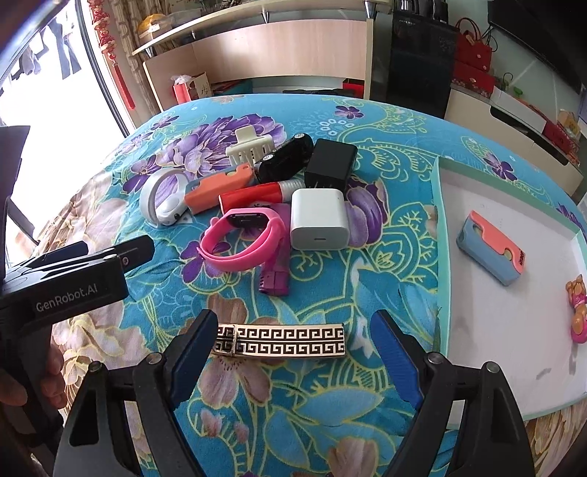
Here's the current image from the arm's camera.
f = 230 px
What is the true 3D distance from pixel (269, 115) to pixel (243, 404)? about 351mm
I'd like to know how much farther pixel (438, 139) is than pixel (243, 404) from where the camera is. about 123mm
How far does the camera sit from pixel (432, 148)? about 223mm
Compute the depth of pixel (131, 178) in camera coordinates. about 251mm
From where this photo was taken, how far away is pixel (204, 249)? about 161mm
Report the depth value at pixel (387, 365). about 87mm
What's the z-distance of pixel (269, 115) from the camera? about 294mm
